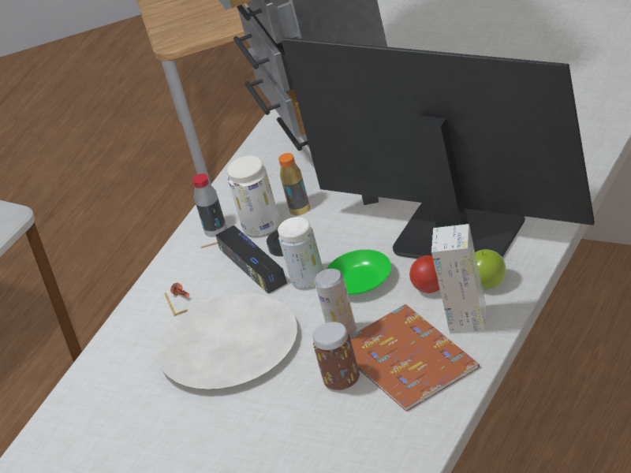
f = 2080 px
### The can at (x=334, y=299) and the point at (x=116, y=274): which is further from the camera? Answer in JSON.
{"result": "point at (x=116, y=274)"}

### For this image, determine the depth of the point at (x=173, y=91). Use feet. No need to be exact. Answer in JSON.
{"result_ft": 17}

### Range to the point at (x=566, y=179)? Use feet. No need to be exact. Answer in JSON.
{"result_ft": 12}

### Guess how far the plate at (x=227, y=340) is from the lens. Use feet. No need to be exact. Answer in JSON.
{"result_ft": 13}

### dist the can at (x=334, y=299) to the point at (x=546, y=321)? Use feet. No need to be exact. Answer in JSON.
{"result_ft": 4}

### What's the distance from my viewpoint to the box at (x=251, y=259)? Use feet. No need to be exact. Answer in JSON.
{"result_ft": 13}

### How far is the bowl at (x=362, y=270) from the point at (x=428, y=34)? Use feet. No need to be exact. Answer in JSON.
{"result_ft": 3}

